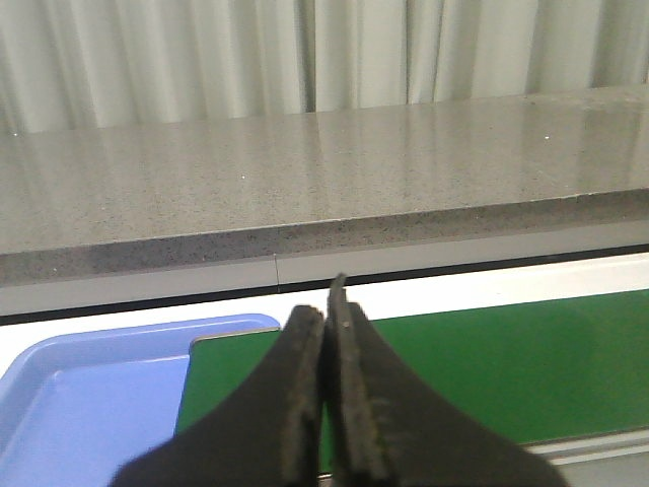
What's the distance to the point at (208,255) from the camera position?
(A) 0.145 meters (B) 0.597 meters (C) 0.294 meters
(B) 0.597 meters
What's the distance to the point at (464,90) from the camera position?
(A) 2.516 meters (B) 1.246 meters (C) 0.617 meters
(B) 1.246 meters
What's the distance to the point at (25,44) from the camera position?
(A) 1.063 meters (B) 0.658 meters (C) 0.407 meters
(A) 1.063 meters
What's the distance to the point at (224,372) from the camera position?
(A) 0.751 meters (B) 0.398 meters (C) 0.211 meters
(B) 0.398 meters
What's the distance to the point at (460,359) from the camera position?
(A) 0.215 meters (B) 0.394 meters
(B) 0.394 meters
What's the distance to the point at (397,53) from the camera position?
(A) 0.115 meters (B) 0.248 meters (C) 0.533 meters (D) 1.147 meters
(D) 1.147 meters
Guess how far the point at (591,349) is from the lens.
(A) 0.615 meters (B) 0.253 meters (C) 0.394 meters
(C) 0.394 meters
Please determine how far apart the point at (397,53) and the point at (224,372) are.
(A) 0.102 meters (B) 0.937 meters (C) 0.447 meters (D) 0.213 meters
(B) 0.937 meters
